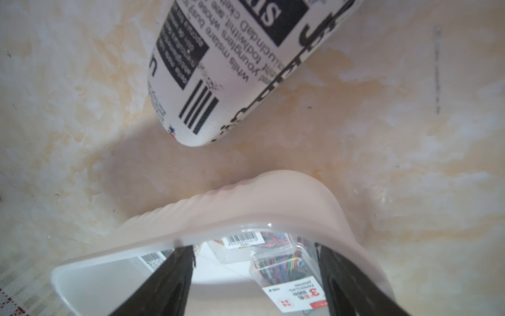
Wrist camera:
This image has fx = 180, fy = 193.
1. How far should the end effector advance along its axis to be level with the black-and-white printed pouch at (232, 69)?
Roughly 2.7 cm.
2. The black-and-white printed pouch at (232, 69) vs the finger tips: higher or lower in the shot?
Higher.
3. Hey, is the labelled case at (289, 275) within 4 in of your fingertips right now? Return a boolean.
True
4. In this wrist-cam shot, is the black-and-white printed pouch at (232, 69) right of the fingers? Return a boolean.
False
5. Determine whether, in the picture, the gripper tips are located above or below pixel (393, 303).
Above.
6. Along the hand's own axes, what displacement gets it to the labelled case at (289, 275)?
3.0 cm right / 6.9 cm down / 3.3 cm forward.
